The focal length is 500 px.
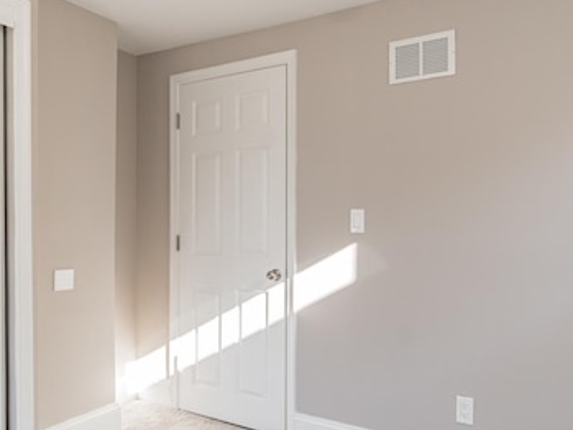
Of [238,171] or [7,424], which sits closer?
[7,424]

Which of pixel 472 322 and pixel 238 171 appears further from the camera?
pixel 238 171

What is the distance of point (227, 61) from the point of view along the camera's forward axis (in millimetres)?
3153

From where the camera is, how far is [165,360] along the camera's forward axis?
340 centimetres

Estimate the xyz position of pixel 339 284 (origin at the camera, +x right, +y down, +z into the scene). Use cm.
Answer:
(28, 38, 269)

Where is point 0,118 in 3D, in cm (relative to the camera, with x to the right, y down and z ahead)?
(-127, -42, 231)

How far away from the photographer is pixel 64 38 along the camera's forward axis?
2.71 meters

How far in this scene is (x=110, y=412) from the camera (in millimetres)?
2882

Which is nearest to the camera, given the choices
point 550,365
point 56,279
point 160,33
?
point 550,365

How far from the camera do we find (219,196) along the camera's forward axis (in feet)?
10.4

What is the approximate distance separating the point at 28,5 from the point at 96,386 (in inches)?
77.4

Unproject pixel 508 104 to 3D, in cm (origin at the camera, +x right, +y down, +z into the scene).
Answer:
(99, -49, 223)

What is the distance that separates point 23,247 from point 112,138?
2.95ft

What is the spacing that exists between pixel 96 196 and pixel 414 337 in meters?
1.88

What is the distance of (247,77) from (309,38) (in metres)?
0.46

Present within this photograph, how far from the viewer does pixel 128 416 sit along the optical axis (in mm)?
3223

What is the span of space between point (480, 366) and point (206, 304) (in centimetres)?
170

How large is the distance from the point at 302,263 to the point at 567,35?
1658 mm

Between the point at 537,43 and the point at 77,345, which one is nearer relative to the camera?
the point at 537,43

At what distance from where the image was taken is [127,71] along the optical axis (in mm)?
3520

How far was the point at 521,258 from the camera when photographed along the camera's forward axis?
218 cm

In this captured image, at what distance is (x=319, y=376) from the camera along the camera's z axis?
275 centimetres

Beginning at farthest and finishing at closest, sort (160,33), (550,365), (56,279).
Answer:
(160,33), (56,279), (550,365)
